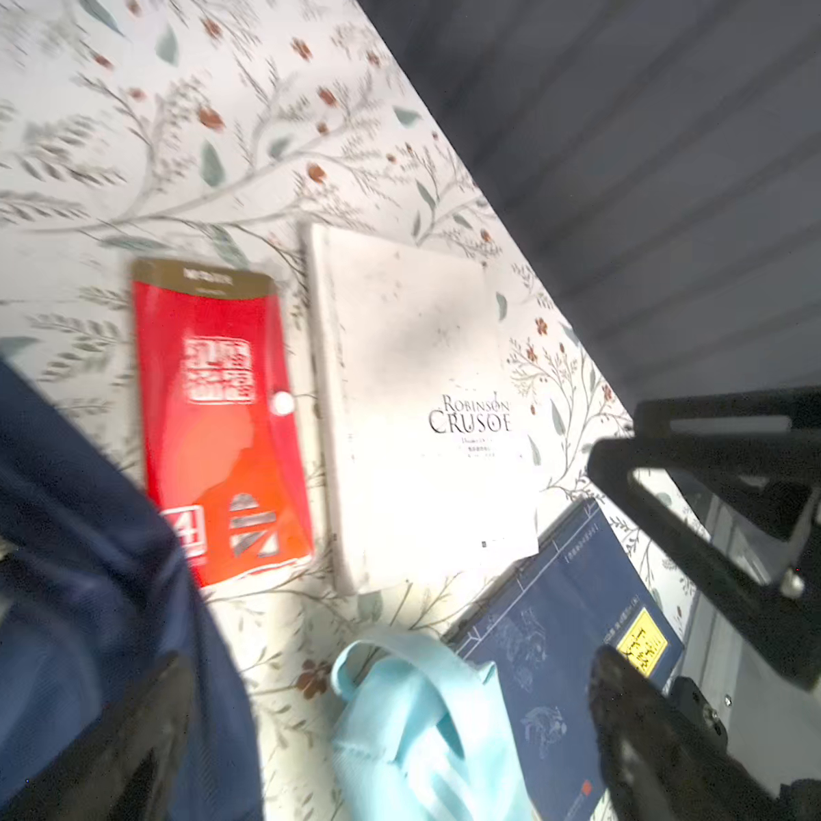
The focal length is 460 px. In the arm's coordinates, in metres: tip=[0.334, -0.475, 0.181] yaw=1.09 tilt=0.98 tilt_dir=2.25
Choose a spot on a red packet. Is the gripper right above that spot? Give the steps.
Red packet: at (224, 468)
Going straight down, the gripper lands at: (232, 648)
Error right in the picture ≈ -0.006 m
Error up in the picture ≈ 0.077 m
Picture right, in the arm's axes = (cos(yaw), sin(yaw)) = (cos(1.09), sin(1.09)) = (0.462, 0.887)
Picture up, in the arm's axes = (-sin(yaw), cos(yaw)) = (-0.887, 0.462)
Move = error right × picture right + error up × picture up = -0.006 × (0.462, 0.887) + 0.077 × (-0.887, 0.462) = (-0.071, 0.030) m
Goal = tip + move = (0.334, -0.475) + (-0.071, 0.030) = (0.263, -0.445) m
Length of the move = √((-0.071)² + 0.030²) = 0.077 m
Lined up (within 0.02 m)? 0.077 ≥ 0.02, so no
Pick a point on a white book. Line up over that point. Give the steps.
White book: at (429, 468)
Going straight down, the gripper lands at: (232, 648)
Error right in the picture ≈ 0.121 m
Error up in the picture ≈ 0.094 m
Picture right, in the arm's axes = (cos(yaw), sin(yaw)) = (cos(1.09), sin(1.09)) = (0.462, 0.887)
Picture up, in the arm's axes = (-sin(yaw), cos(yaw)) = (-0.887, 0.462)
Move = error right × picture right + error up × picture up = 0.121 × (0.462, 0.887) + 0.094 × (-0.887, 0.462) = (-0.027, 0.151) m
Goal = tip + move = (0.334, -0.475) + (-0.027, 0.151) = (0.307, -0.324) m
Length of the move = √((-0.027)² + 0.151²) = 0.153 m
Already lined up (within 0.02 m)? 0.153 ≥ 0.02, so no
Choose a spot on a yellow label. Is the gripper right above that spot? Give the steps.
Yellow label: at (643, 642)
Going straight down, the gripper lands at: (232, 648)
Error right in the picture ≈ 0.324 m
Error up in the picture ≈ -0.007 m
Picture right, in the arm's axes = (cos(yaw), sin(yaw)) = (cos(1.09), sin(1.09)) = (0.462, 0.887)
Picture up, in the arm's axes = (-sin(yaw), cos(yaw)) = (-0.887, 0.462)
Move = error right × picture right + error up × picture up = 0.324 × (0.462, 0.887) + (-0.007) × (-0.887, 0.462) = (0.156, 0.284) m
Goal = tip + move = (0.334, -0.475) + (0.156, 0.284) = (0.490, -0.191) m
Length of the move = √(0.156² + 0.284²) = 0.324 m
Lined up (within 0.02 m)? 0.324 ≥ 0.02, so no
